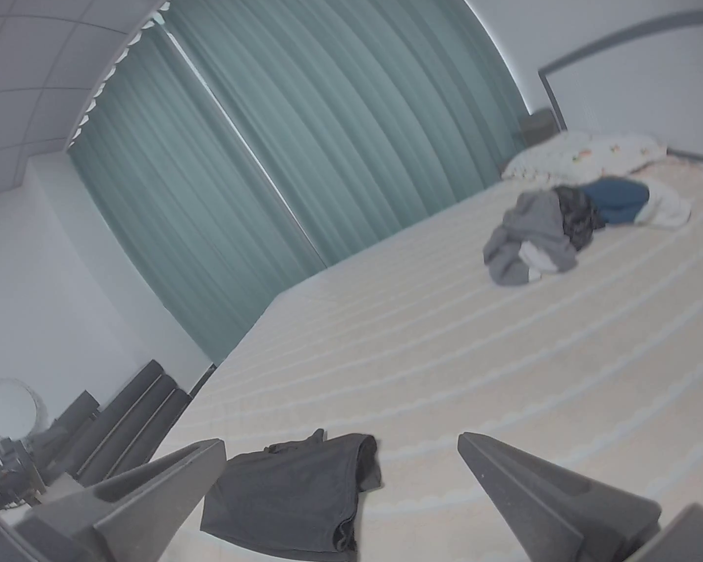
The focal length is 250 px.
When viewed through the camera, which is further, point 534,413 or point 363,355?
point 363,355

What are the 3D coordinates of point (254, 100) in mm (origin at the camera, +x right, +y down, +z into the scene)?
(-612, -1208, 1446)

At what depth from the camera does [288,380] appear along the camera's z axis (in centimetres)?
61.8

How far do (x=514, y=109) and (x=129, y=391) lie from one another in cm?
352.9

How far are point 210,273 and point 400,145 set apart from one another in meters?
1.746

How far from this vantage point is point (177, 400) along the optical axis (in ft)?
6.026

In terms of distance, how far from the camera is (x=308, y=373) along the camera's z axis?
23.66 inches

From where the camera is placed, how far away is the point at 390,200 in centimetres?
164.2

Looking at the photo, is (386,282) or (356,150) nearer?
(386,282)

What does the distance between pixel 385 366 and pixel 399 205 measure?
1.361m

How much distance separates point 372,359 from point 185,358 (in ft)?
7.851

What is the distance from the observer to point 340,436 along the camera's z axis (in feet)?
1.174

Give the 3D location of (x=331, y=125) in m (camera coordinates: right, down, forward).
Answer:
(-0.116, -0.983, 1.492)

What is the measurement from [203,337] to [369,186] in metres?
2.083

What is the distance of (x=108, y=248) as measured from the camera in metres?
1.814

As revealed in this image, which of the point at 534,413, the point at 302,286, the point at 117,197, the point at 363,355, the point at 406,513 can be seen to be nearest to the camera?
the point at 406,513

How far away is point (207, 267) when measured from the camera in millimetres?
1964

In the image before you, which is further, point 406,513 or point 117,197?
point 117,197

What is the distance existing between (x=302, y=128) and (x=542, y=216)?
1.511 meters

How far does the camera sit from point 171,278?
2.042 metres

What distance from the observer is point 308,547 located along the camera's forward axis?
0.205 metres

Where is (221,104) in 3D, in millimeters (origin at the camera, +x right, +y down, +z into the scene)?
(-861, -1242, 1460)

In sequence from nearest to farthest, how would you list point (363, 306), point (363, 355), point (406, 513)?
point (406, 513) → point (363, 355) → point (363, 306)
